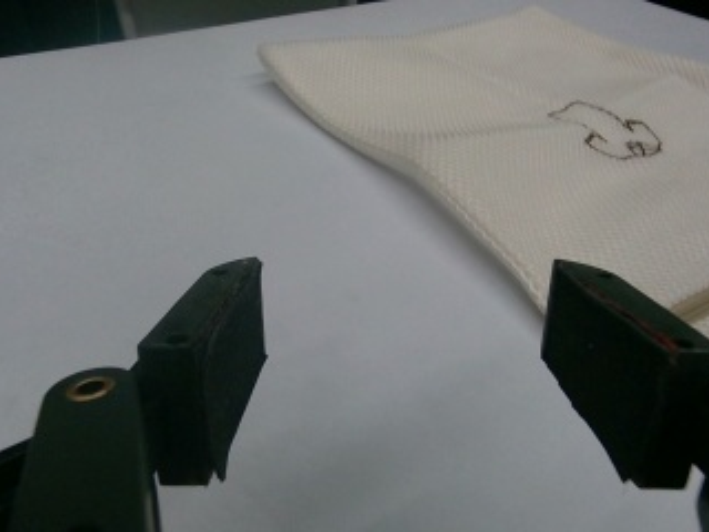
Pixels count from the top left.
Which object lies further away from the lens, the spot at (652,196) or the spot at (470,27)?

spot at (470,27)

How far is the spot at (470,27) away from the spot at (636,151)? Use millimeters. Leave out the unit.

192

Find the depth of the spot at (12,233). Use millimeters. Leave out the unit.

212

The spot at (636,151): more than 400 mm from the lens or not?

no

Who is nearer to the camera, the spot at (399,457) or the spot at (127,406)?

spot at (127,406)

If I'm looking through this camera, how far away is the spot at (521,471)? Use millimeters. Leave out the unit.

148

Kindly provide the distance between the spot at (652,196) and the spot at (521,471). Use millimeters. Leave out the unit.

180

